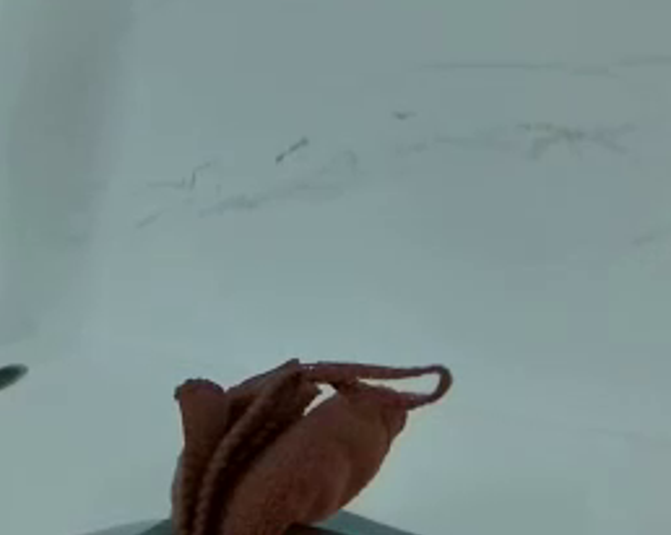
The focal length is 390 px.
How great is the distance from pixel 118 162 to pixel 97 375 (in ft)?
0.667

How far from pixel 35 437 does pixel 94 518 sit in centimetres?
12.0

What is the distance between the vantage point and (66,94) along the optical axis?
0.310 m

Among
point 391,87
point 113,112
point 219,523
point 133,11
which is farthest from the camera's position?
point 113,112

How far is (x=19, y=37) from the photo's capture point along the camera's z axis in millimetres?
313

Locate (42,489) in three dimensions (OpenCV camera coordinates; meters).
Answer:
(-0.182, 0.140, 0.178)

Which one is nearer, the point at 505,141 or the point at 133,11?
the point at 505,141

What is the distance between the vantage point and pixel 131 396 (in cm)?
28.6

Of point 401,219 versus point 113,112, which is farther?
point 113,112

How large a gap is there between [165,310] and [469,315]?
253 mm

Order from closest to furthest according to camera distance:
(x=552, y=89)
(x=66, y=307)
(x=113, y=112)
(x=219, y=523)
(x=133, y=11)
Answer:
(x=219, y=523) < (x=552, y=89) < (x=133, y=11) < (x=113, y=112) < (x=66, y=307)

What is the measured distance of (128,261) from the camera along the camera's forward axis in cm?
33.5

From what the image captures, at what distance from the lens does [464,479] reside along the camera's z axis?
0.634 ft

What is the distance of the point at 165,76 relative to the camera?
0.881ft

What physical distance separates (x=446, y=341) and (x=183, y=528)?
0.654 feet

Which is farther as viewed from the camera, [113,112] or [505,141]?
[113,112]

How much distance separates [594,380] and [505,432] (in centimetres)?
6.0

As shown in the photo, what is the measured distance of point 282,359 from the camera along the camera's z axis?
0.966 ft

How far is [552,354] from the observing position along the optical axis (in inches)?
8.75

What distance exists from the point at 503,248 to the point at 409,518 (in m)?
0.149

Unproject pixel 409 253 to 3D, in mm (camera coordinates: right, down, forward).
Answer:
(44, -9, 241)

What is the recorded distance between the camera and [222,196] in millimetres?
279

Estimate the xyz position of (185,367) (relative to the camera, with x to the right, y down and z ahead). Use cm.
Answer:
(-13.2, 8.9, 32.6)
